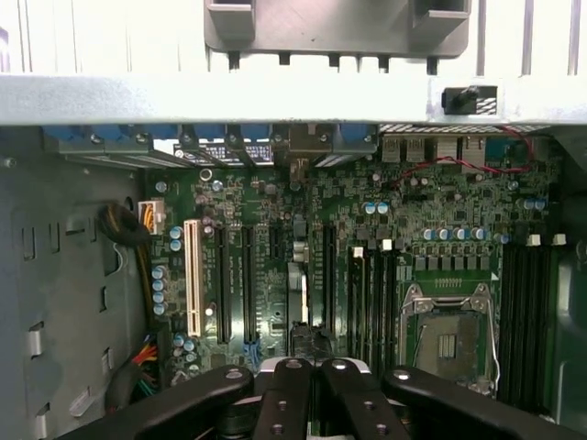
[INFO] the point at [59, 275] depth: 17.3 centimeters
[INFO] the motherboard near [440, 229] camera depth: 27.6 centimeters
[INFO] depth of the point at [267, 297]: 28.0 centimeters
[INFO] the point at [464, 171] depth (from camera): 25.0 centimeters
